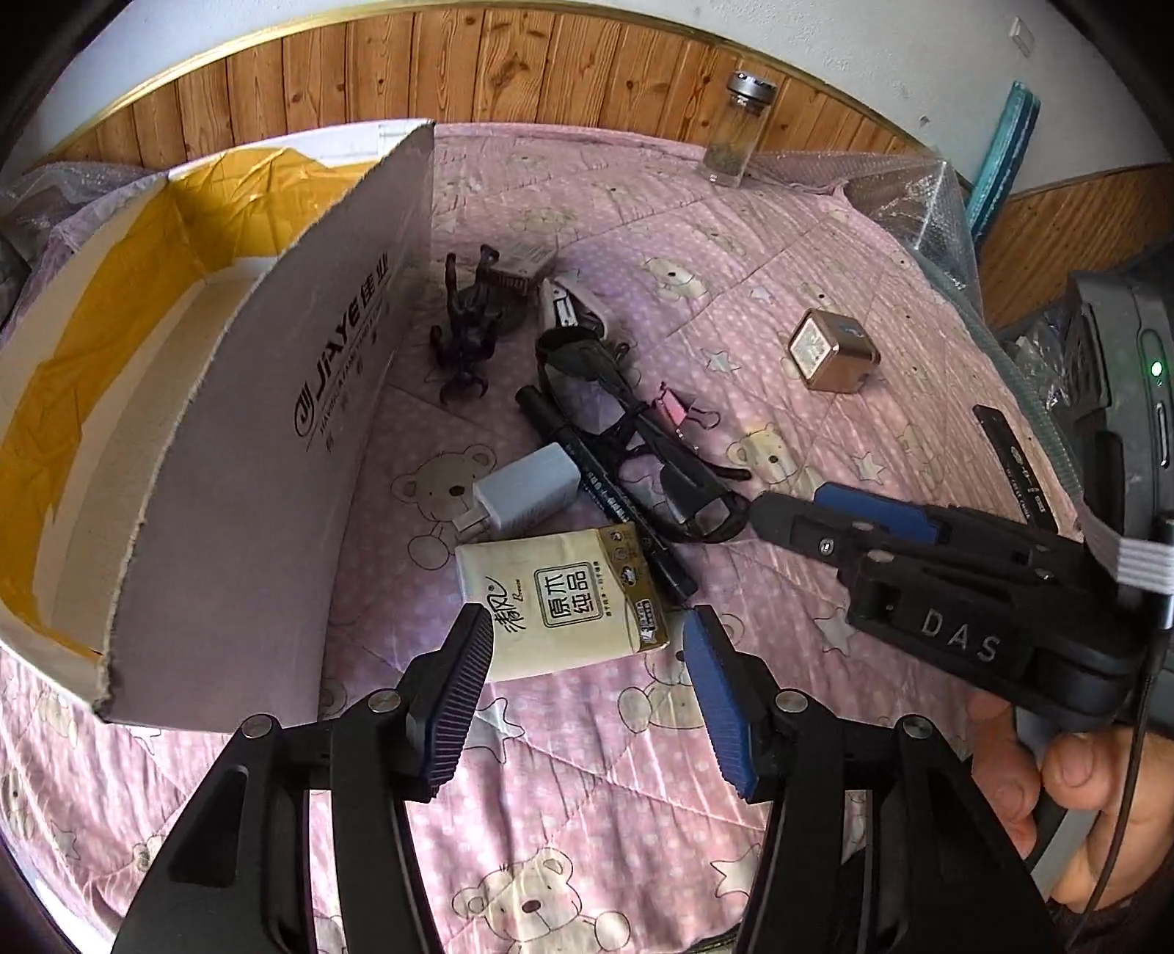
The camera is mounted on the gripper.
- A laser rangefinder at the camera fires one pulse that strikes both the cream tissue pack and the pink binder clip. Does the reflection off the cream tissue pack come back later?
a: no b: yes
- a
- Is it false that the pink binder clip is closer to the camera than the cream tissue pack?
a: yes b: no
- a
